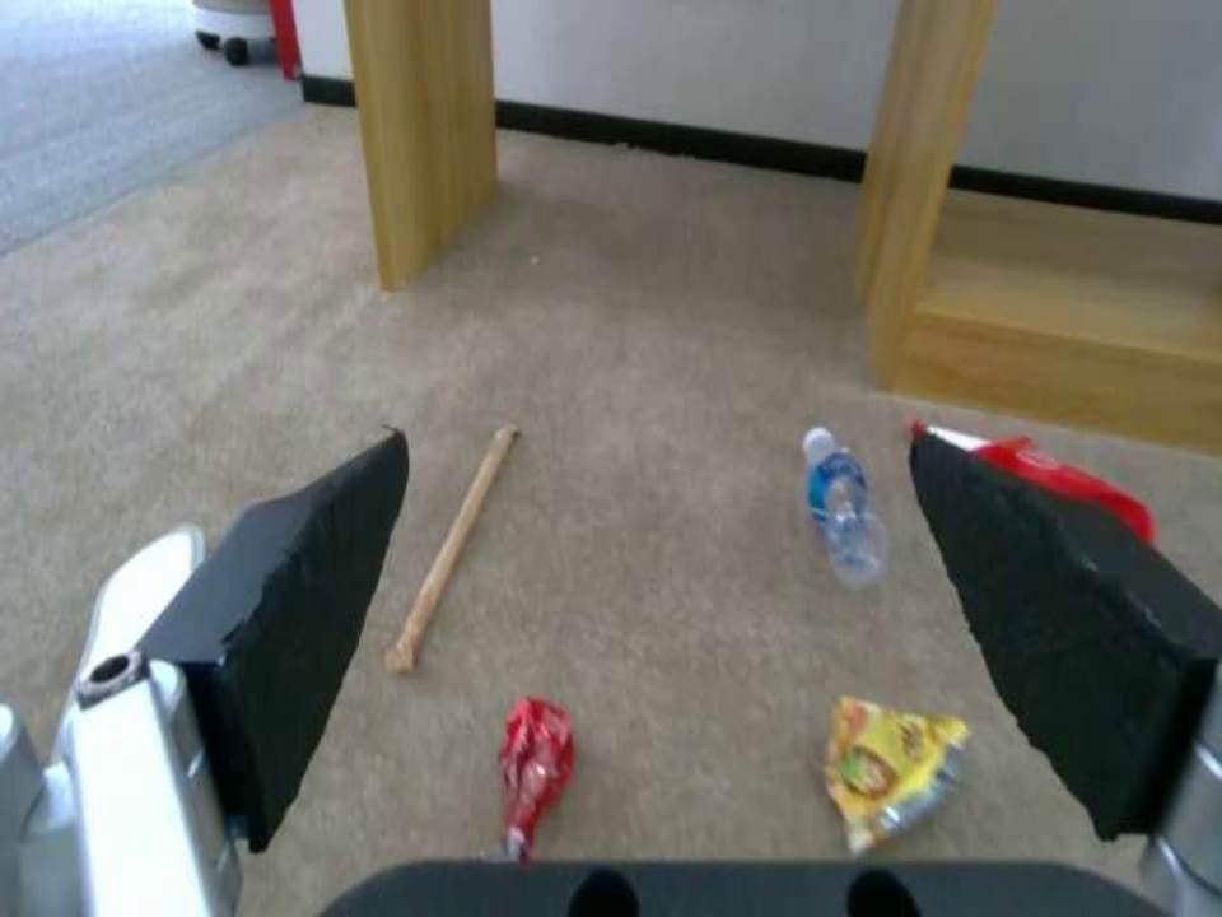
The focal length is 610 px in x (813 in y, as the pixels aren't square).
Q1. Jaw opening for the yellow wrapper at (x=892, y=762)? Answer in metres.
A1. 0.079 metres

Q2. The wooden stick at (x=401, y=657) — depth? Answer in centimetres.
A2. 47.7 centimetres

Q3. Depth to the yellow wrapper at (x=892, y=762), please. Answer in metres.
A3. 0.411 metres

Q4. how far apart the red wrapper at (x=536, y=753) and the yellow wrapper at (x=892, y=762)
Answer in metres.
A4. 0.242 metres

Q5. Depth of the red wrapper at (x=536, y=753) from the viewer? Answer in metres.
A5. 0.406 metres

